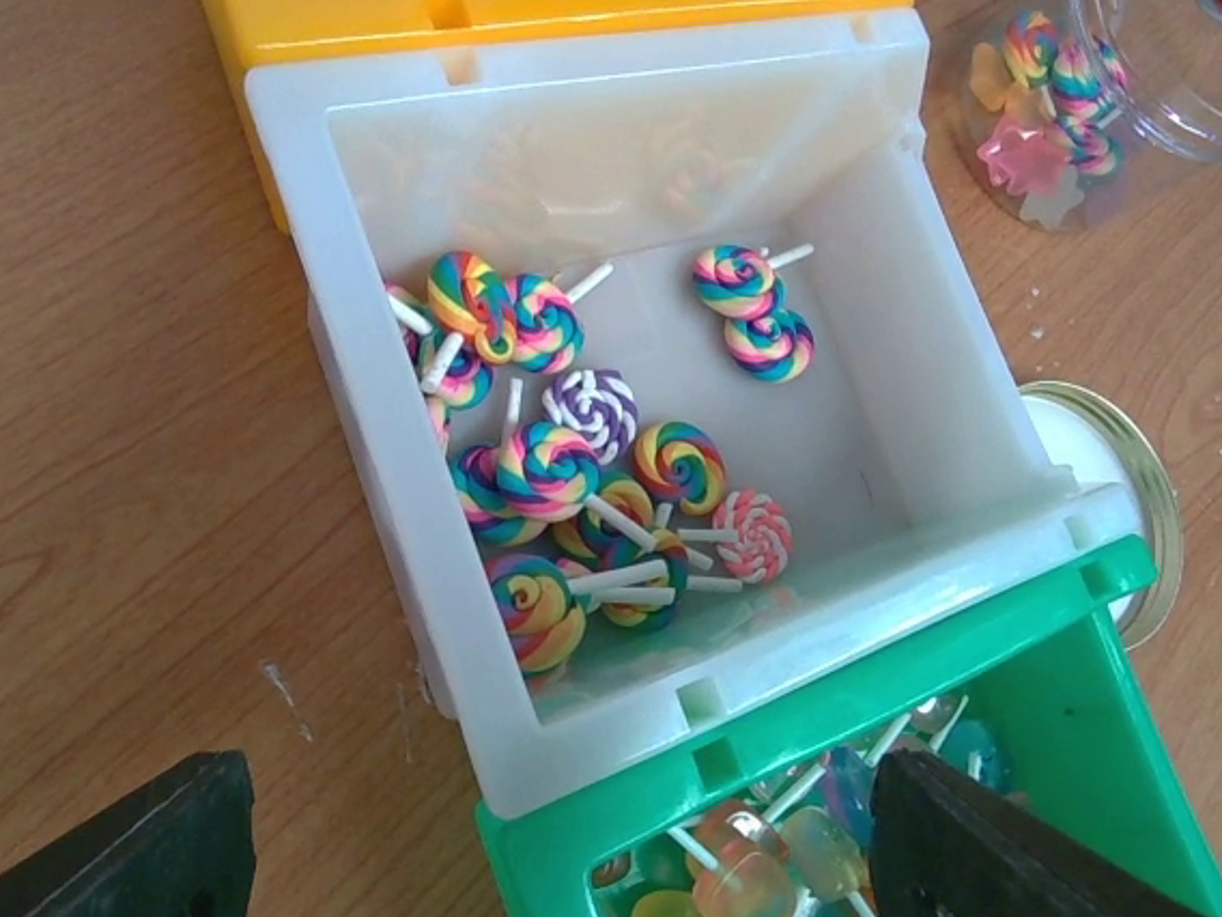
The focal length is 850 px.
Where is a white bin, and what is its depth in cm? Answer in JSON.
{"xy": [644, 149], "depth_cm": 18.1}
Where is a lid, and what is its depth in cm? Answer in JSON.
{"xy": [1089, 435], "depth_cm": 27.4}
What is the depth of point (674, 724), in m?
0.13
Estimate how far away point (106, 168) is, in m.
0.20
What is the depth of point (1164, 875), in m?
0.20
